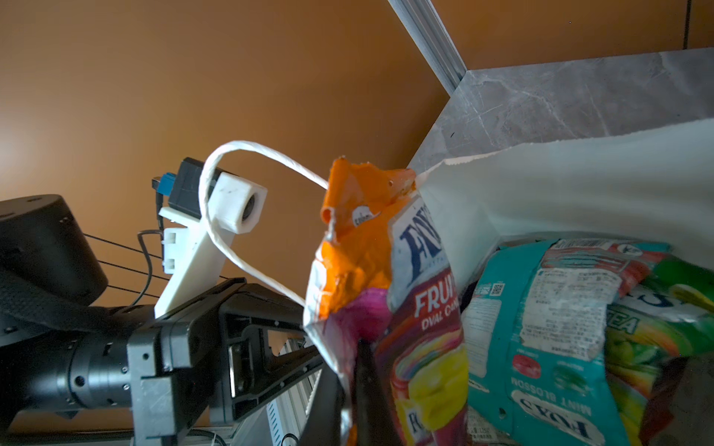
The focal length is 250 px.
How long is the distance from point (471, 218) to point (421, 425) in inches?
6.52

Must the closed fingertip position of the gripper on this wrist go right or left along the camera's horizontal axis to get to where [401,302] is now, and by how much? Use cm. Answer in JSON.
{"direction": "right", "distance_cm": 2.1}

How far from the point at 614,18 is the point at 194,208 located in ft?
1.755

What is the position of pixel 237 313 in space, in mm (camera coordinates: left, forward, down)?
(67, 151, 55)

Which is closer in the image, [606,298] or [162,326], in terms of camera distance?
[162,326]

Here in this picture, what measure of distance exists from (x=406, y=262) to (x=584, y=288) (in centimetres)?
16.0

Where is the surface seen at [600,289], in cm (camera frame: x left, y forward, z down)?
(-16.5, 16.4, 4.5)

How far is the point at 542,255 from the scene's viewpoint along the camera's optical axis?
8.19 inches

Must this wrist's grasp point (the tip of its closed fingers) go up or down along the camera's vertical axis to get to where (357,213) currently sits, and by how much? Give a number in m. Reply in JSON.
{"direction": "up", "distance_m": 0.052}

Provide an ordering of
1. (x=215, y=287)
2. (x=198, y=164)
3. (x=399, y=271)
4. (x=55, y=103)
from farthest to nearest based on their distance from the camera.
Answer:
(x=55, y=103)
(x=215, y=287)
(x=198, y=164)
(x=399, y=271)

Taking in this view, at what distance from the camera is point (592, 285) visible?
0.168 metres

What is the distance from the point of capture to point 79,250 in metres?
0.154

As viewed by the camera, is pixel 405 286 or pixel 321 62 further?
pixel 321 62

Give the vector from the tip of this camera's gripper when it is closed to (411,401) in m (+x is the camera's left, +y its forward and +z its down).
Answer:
(-0.028, 0.012, 0.023)

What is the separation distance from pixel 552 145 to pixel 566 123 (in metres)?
0.354

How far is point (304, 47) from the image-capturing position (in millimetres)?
439

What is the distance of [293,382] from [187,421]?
2.23 inches

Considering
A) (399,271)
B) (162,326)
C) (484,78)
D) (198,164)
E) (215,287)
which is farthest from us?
(484,78)

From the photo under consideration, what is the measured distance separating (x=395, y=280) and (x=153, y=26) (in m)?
0.469

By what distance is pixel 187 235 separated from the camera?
0.523 ft

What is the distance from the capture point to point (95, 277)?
0.162 metres

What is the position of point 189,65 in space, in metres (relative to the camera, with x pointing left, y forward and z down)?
(0.241, 0.379, -0.214)

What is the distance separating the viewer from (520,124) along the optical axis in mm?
430

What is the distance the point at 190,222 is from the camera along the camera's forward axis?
0.499 ft

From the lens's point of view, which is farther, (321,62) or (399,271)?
(321,62)

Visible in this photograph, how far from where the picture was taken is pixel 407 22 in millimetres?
501

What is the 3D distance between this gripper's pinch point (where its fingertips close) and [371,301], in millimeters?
27
